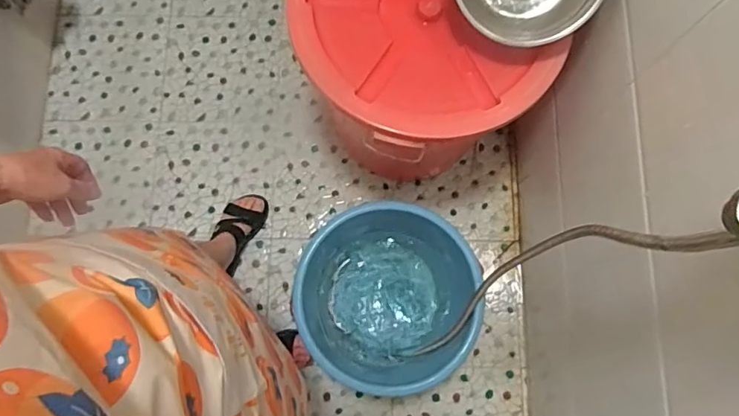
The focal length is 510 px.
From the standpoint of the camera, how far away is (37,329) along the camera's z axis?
0.774 feet

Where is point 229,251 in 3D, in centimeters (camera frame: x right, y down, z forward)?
(-31.8, 10.0, 114.6)

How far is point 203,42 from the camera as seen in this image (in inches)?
52.81

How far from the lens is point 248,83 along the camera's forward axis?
1319mm

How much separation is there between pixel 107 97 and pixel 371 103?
33.75 inches

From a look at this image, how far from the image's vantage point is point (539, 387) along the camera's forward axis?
3.907 feet

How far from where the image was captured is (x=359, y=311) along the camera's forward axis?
1.097m

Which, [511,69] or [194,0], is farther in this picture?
[194,0]

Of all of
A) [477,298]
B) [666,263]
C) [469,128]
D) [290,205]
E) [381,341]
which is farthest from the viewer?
[290,205]

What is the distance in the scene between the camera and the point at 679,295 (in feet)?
1.924

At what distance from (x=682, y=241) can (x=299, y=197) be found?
3.081 feet

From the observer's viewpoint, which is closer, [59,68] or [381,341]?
[381,341]

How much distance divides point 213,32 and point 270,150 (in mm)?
370

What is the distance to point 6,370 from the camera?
20.2cm

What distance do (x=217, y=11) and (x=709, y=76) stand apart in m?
1.186

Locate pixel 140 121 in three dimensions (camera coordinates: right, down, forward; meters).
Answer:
(-0.583, -0.220, 1.290)

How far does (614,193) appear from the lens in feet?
2.623

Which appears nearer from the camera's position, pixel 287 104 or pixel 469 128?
pixel 469 128

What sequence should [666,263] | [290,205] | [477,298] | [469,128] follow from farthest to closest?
[290,205] > [477,298] > [469,128] > [666,263]

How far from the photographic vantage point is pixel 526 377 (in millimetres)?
1180

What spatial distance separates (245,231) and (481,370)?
64.4 centimetres

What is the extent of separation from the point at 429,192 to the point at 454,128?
491 mm

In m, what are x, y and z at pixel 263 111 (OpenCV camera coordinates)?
(-0.274, -0.250, 1.306)
